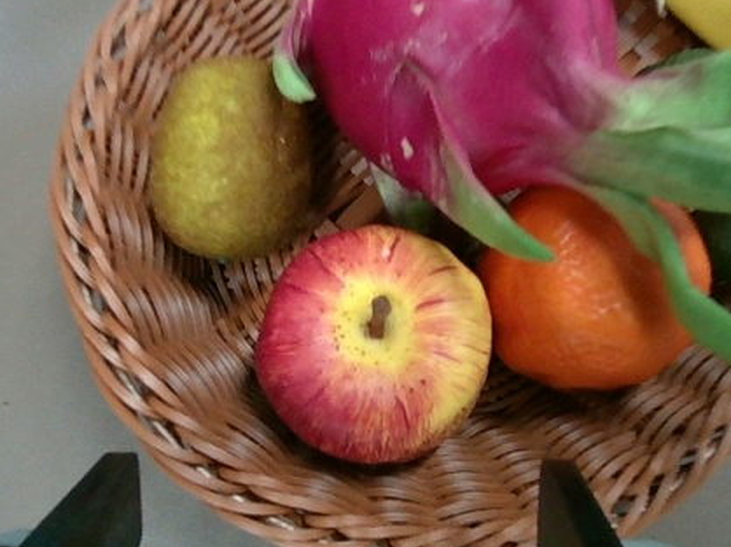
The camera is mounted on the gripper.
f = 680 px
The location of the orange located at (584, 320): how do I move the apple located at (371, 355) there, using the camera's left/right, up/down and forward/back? 6.1 centimetres right, then 0.9 centimetres up, then 0.5 centimetres forward.
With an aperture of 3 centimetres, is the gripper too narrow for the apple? Yep.
